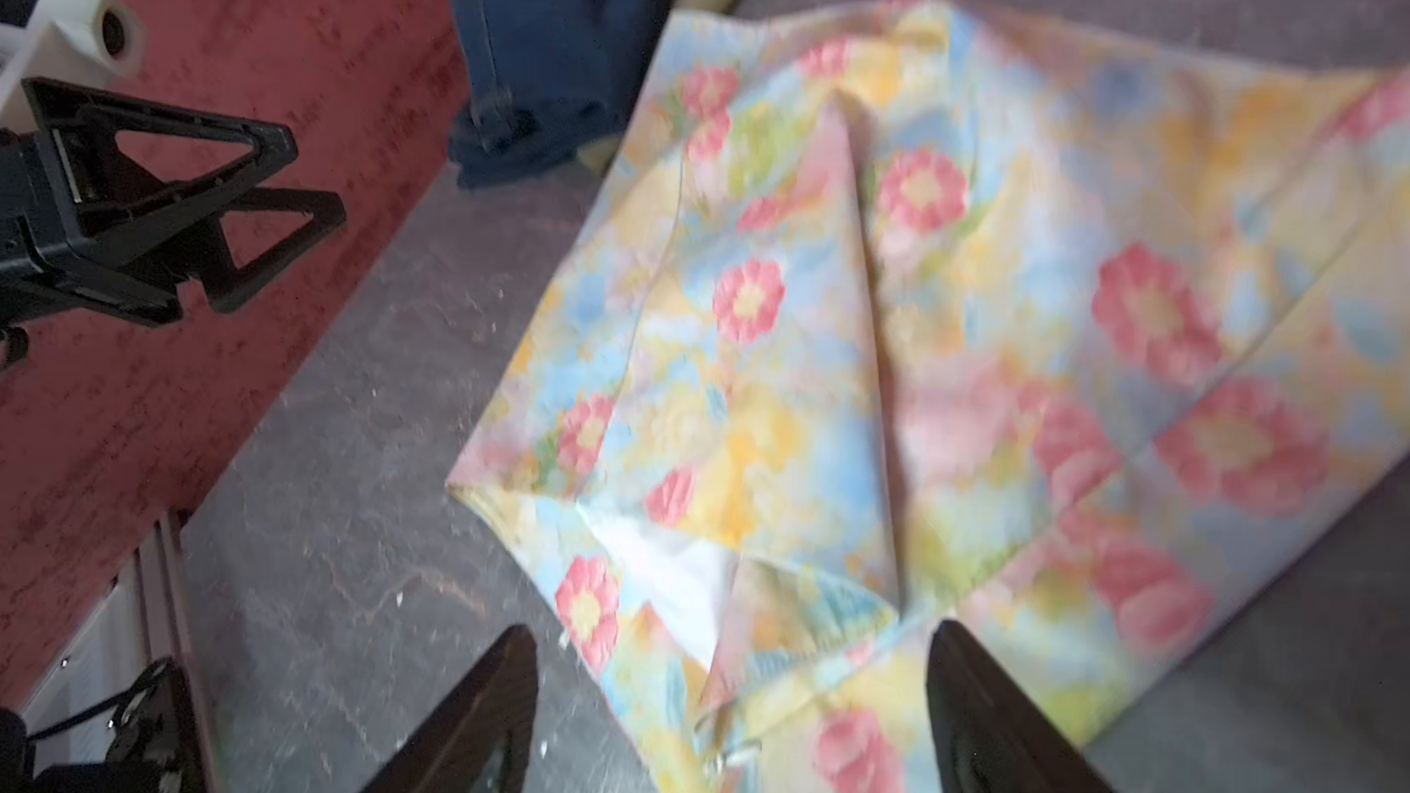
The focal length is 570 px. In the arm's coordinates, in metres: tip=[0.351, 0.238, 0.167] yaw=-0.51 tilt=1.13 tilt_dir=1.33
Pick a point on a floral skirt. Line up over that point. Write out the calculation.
Floral skirt: at (1007, 313)
Spot straight below the gripper: (931, 711)
Error right in the image ≈ 0.061 m
Error up in the image ≈ 0.137 m
Image right, in the arm's axes = (cos(yaw), sin(yaw)) = (cos(-0.51), sin(-0.51)) = (0.873, -0.488)
Image up, in the arm's axes = (-sin(yaw), cos(yaw)) = (0.488, 0.873)
Move = error right × image right + error up × image up = 0.061 × (0.873, -0.488) + 0.137 × (0.488, 0.873) = (0.120, 0.090) m
Goal = tip + move = (0.351, 0.238) + (0.120, 0.090) = (0.471, 0.328) m
Length of the move = √(0.120² + 0.090²) = 0.150 m
Lined up before the move (within 0.02 m)? 0.150 ≥ 0.02, so no
